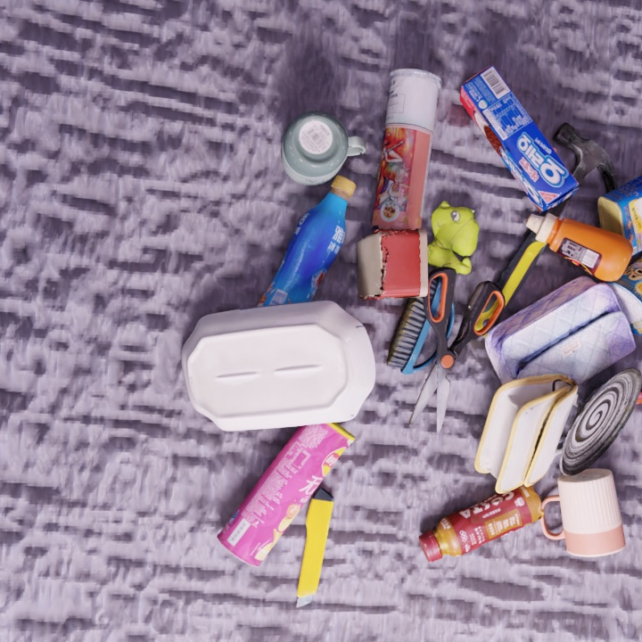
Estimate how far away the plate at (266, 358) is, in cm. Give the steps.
Opposite edges: (183, 375), (373, 355)
Actual size parallel to the image plane ~ 24.4 cm
Apparent size = sqrt((373 - 183)**2 + (375 - 355)**2) = 191 px
Focal length ~ 820 px
Distance from the camera = focal length * actual size / apparent size = 820 * 24.4 / 191 = 104.8 cm
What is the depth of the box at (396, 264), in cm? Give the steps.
Opposite edges: (357, 264), (427, 264)
Actual size parallel to the image plane ~ 9.1 cm
Apparent size = 427 - 357 = 70 px
Distance from the camera = focal length * actual size / apparent size = 820 * 9.1 / 70 = 106.6 cm
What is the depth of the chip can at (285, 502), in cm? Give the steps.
Opposite edges: (334, 423), (234, 555)
Actual size parallel to the image plane ~ 22.0 cm
Apparent size = sqrt((334 - 234)**2 + (555 - 423)**2) = 166 px
Distance from the camera = focal length * actual size / apparent size = 820 * 22.0 / 166 = 108.7 cm
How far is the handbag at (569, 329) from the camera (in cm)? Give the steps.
Opposite edges: (498, 377), (620, 304)
Actual size parallel to the image plane ~ 20.0 cm
Apparent size = sqrt((620 - 498)**2 + (377 - 304)**2) = 142 px
Distance from the camera = focal length * actual size / apparent size = 820 * 20.0 / 142 = 115.5 cm
